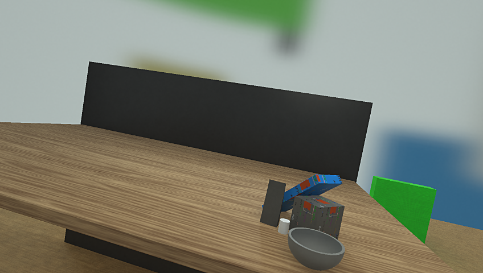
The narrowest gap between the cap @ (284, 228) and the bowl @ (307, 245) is 0.052 metres.
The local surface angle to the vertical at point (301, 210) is 0 degrees.
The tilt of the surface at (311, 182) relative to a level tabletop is 90 degrees.
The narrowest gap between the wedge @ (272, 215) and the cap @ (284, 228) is 0.012 metres.
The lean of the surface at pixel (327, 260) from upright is 10 degrees.
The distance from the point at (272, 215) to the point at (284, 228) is 0.049 metres.
